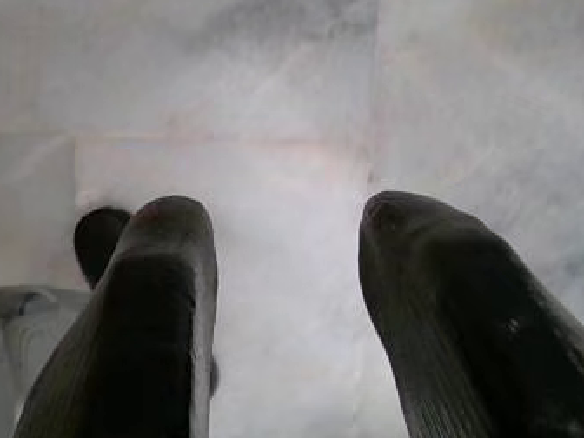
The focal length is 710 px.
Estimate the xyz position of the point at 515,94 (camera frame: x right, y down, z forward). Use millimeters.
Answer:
(214, -122, 698)

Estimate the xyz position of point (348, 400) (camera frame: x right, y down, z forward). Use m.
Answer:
(0.051, 0.170, 0.682)

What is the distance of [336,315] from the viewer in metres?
0.679

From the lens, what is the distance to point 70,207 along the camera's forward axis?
649mm

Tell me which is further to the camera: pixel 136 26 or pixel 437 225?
pixel 136 26

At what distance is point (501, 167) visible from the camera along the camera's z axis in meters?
0.698

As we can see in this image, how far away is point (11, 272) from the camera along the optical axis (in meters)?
0.644

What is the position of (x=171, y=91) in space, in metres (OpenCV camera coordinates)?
(-0.117, -0.124, 0.659)

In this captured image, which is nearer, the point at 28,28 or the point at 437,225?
the point at 437,225

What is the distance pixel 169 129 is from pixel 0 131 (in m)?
0.163

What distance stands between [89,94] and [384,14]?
297 mm

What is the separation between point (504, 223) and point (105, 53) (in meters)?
0.419

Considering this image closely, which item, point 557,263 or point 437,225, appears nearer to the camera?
point 437,225

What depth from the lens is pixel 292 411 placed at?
26.65 inches

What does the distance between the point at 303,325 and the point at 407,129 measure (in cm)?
21.3

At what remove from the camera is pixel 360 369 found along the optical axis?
2.239ft

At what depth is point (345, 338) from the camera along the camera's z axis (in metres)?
0.680

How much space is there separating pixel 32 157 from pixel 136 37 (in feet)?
0.503

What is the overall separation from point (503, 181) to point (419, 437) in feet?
2.120

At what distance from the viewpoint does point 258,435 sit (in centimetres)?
67.5

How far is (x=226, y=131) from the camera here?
66.6 cm
